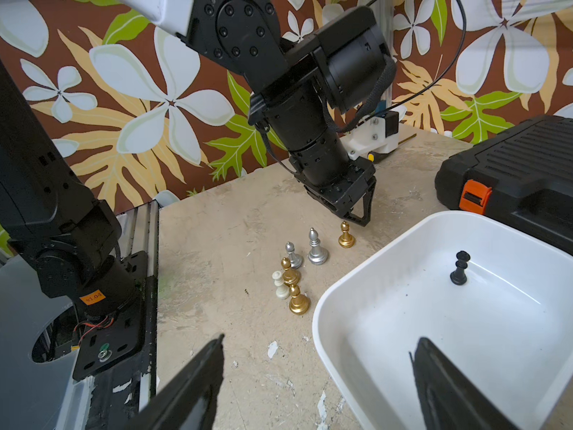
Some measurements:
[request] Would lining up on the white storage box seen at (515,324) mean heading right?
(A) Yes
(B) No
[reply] (A) Yes
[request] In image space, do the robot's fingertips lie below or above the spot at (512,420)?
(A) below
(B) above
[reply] (B) above
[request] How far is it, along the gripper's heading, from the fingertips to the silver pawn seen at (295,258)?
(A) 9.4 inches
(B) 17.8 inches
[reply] (A) 9.4 inches
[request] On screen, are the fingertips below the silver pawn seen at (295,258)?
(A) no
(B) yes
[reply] (B) yes
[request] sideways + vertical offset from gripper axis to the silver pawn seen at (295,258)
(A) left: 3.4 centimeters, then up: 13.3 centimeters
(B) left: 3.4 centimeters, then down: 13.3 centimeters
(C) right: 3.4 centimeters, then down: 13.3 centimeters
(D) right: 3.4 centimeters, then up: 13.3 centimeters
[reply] (B) left: 3.4 centimeters, then down: 13.3 centimeters
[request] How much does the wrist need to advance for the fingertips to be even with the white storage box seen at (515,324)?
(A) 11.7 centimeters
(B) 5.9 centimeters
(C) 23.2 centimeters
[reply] (A) 11.7 centimeters
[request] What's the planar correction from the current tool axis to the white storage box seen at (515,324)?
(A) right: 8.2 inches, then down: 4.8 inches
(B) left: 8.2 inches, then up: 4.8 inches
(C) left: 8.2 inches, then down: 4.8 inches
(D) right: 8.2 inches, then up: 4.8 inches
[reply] (A) right: 8.2 inches, then down: 4.8 inches
